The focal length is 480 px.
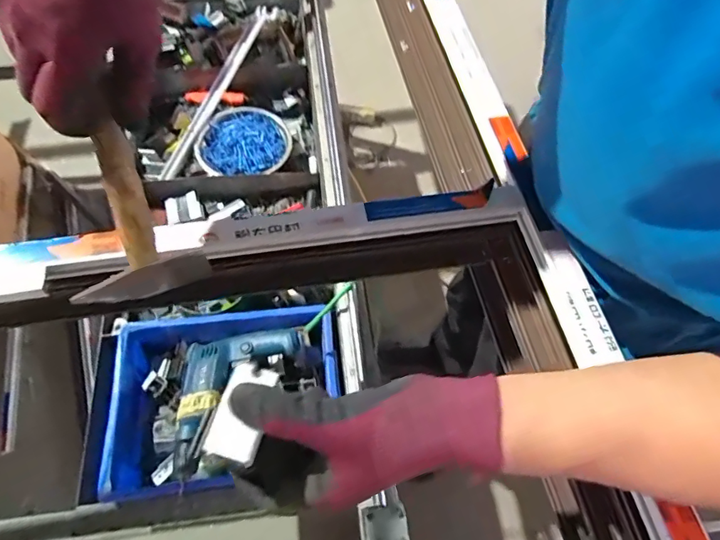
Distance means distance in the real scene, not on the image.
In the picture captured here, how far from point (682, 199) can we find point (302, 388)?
2.043 feet

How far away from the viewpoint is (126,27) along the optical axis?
304 millimetres

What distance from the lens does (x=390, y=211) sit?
0.457 meters

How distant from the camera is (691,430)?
284mm

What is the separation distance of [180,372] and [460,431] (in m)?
0.619

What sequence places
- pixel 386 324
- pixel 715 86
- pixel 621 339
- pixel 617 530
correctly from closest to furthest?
pixel 715 86 < pixel 617 530 < pixel 621 339 < pixel 386 324

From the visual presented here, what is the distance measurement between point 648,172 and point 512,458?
185mm

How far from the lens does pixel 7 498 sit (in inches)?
45.72

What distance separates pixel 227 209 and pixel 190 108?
334 mm

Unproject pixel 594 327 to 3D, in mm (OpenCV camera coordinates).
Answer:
(200, 49, 407)

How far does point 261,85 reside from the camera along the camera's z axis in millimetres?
1206

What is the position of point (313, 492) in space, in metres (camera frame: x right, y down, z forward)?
(-0.031, 0.148, 0.317)

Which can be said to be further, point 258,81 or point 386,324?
point 386,324

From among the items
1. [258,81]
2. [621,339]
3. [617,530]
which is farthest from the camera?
[258,81]

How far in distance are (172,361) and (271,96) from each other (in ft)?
2.425

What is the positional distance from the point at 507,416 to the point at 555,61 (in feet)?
0.876

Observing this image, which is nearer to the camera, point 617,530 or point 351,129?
point 617,530

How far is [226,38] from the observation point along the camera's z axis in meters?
1.187

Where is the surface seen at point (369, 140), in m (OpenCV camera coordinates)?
(0.036, -0.495, 1.813)

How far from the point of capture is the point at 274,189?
103.0cm

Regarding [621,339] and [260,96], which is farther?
[260,96]

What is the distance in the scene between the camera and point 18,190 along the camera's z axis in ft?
5.490

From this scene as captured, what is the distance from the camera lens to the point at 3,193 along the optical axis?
5.396 ft
